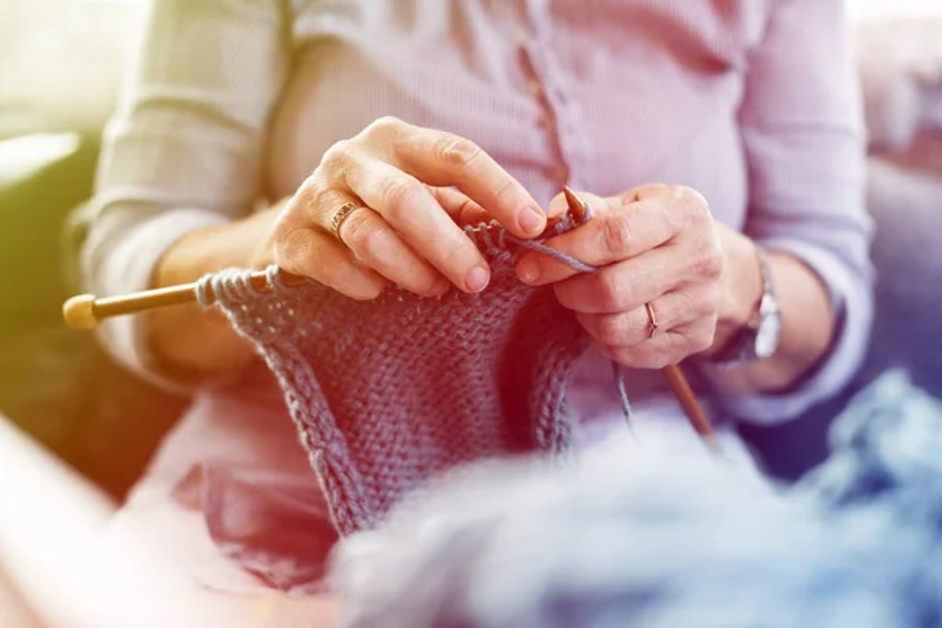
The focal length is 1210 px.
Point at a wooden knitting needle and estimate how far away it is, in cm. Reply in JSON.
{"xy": [669, 371], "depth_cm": 62.4}
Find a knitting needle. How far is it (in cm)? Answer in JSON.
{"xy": [167, 297], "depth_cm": 55.0}
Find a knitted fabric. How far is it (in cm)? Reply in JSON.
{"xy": [413, 376], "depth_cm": 60.6}
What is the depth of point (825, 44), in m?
0.71
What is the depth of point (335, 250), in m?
0.53
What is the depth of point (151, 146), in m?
0.65
